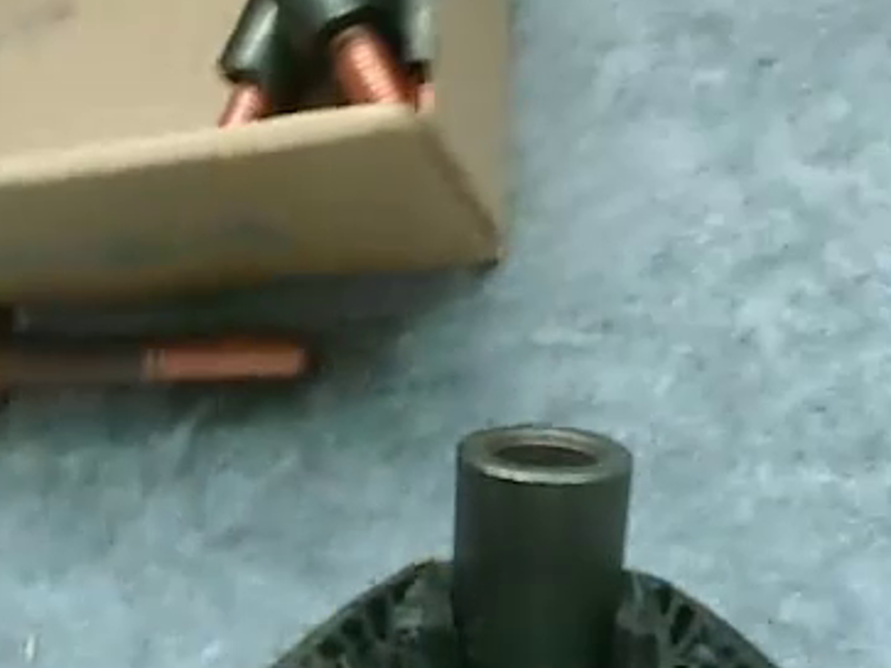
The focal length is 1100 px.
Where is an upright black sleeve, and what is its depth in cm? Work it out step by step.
Location: (536, 563)
Edge pixels: (452, 603), (617, 610)
Apparent size = √((617 - 452)² + (610 - 603)²) = 165 px
Physical size ≈ 1.7 cm
Depth = focal length × physical size / apparent size = 1100 × 1.7 / 165 = 11.3 cm
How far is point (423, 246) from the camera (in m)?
0.20
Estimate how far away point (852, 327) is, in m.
0.19
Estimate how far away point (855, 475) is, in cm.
18.0
